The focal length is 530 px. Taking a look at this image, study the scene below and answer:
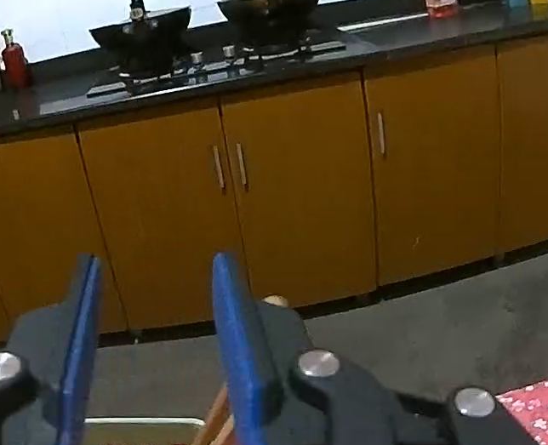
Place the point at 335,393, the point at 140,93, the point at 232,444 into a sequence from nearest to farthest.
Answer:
the point at 335,393 < the point at 232,444 < the point at 140,93

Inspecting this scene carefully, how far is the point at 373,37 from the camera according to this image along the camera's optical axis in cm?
147.1

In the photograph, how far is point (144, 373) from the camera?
1453mm

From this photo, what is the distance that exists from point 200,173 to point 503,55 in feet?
2.999

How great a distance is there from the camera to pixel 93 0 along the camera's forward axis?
1.638 metres

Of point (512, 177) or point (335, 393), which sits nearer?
point (335, 393)

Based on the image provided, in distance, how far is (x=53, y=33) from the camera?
1664 millimetres

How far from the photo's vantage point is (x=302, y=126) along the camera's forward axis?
1333mm

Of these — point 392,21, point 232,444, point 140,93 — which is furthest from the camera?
point 392,21

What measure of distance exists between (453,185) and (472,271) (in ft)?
1.171

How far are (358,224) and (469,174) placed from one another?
14.25 inches

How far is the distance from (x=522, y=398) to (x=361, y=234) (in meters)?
1.083

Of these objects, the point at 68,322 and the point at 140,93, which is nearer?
the point at 68,322

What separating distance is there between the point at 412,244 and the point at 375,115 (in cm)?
41.7

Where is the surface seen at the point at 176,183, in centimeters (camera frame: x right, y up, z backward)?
(-25.5, 10.2, -135.1)

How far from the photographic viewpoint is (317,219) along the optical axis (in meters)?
1.451

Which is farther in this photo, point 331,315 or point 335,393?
point 331,315

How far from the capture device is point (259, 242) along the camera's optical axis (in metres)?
1.457

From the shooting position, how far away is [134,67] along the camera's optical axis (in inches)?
57.06

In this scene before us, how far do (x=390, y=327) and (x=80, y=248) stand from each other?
3.015 feet

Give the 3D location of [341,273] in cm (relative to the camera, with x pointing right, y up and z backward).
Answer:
(20.2, -15.2, -153.8)

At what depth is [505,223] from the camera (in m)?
1.554

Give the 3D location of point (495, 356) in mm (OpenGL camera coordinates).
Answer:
(606, -372, -1291)
